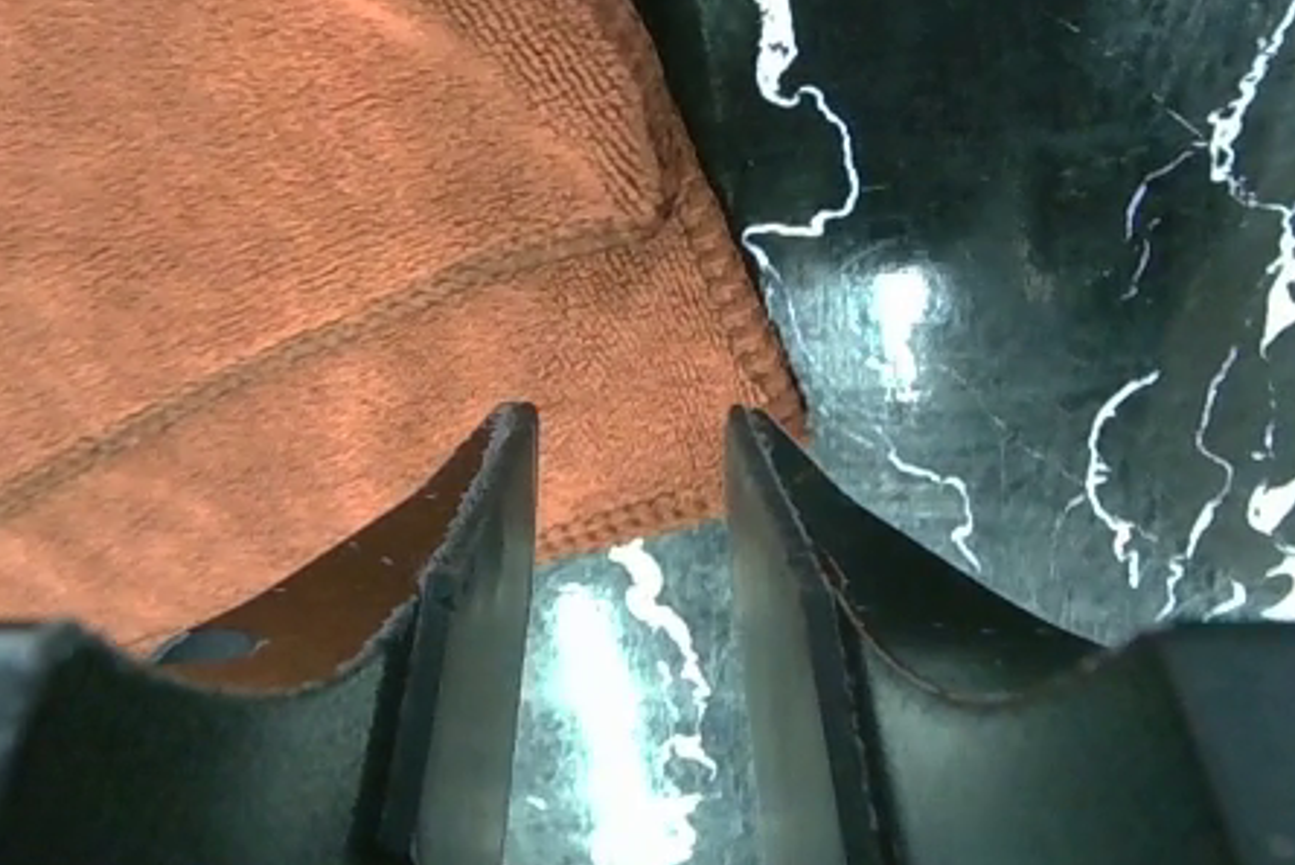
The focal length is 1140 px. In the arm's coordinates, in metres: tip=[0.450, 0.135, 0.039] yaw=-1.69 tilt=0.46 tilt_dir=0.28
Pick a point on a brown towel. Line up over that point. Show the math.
Brown towel: at (193, 129)
Where the gripper would land: (660, 342)
Offset right in the image ≈ -0.067 m
Offset up in the image ≈ 0.032 m
Image right, in the arm's axes = (cos(yaw), sin(yaw)) = (cos(-1.69), sin(-1.69)) = (-0.119, -0.993)
Image up, in the arm's axes = (-sin(yaw), cos(yaw)) = (0.993, -0.119)
Move = offset right × image right + offset up × image up = -0.067 × (-0.119, -0.993) + 0.032 × (0.993, -0.119) = (0.040, 0.063) m
Target = tip + move = (0.450, 0.135) + (0.040, 0.063) = (0.490, 0.198) m
Distance to move = √(0.040² + 0.063²) = 0.075 m
Lined up before moving (within 0.02 m)? 0.075 ≥ 0.02, so no
